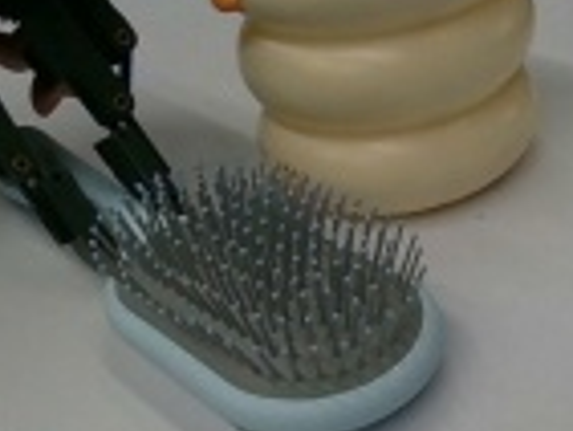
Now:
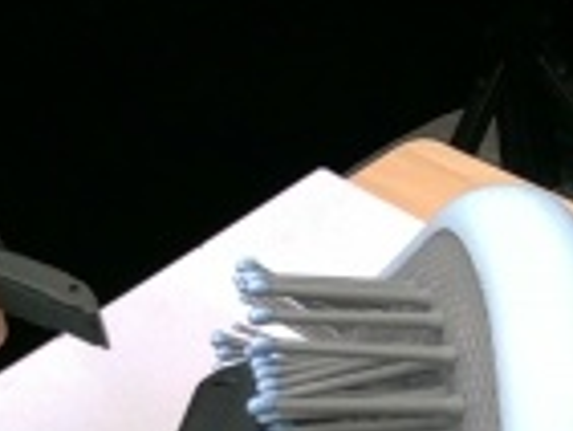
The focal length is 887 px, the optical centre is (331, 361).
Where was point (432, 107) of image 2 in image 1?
hidden
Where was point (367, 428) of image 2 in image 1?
moved
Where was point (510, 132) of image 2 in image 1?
hidden
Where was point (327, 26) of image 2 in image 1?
out of view
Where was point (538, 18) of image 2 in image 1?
out of view
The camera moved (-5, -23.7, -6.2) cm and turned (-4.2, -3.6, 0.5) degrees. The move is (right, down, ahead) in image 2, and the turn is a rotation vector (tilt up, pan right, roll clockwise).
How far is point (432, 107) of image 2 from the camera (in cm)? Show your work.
Match in image 1: hidden, so can't triangulate
Depth ~ 166.7 cm
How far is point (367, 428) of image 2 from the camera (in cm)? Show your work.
Match in image 1: it moved, so can't triangulate
Depth ~ 8.6 cm
